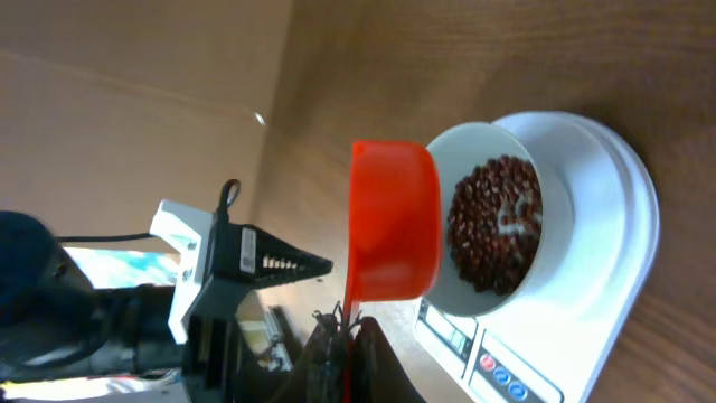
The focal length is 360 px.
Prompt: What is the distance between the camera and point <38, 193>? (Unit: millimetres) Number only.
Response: 814

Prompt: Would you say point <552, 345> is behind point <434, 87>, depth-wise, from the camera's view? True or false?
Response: False.

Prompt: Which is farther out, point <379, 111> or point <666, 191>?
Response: point <379, 111>

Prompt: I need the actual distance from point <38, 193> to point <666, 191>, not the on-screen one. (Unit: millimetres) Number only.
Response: 1082

